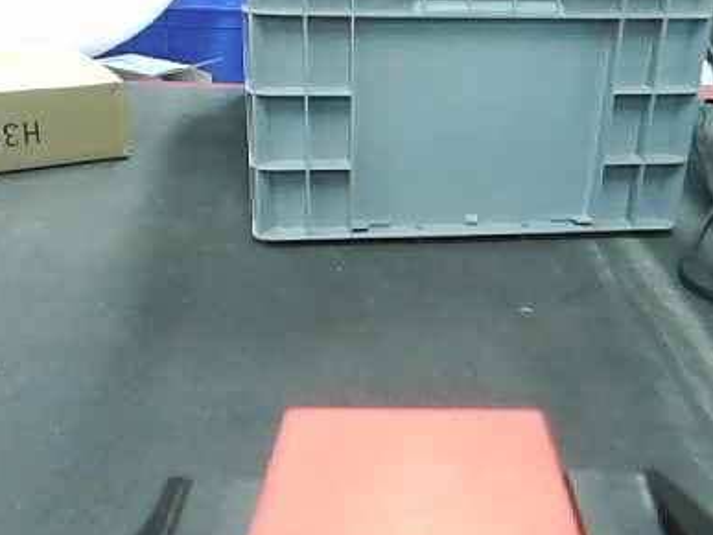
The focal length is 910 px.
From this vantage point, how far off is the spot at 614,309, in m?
Around 0.696 metres.
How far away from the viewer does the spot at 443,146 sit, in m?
Looks like 0.791 metres.
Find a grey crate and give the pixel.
468,59
